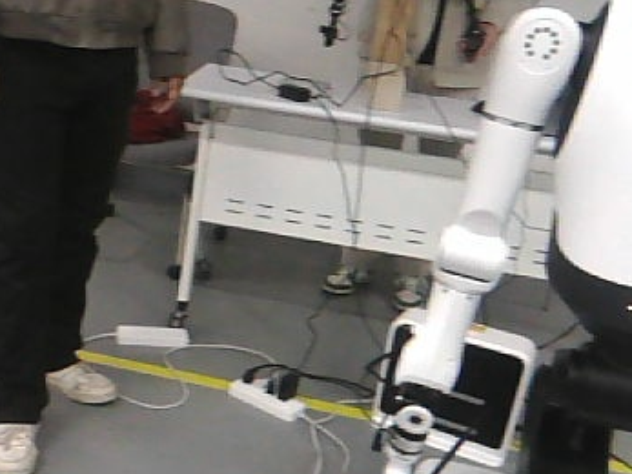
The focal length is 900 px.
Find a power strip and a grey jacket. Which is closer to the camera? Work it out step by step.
Power strip: pixel (250, 392), depth ≈ 248.8 cm
Grey jacket: pixel (64, 6), depth ≈ 183.5 cm
Depths: 183.5 < 248.8
Closer: grey jacket
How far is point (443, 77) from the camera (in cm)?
283.3
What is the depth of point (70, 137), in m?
2.054
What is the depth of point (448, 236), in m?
1.289
